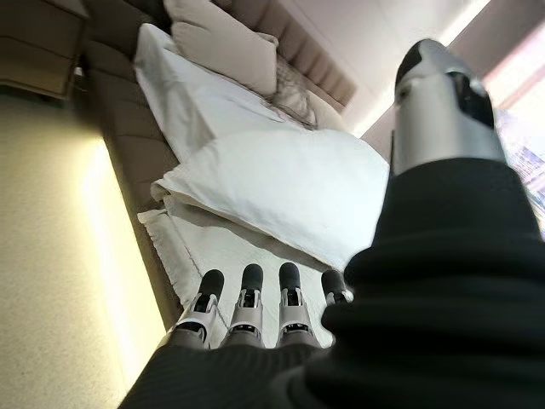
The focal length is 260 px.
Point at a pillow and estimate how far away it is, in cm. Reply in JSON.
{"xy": [210, 38], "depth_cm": 109.4}
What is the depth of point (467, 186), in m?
0.05
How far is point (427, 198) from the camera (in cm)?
5.6
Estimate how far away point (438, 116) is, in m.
0.06
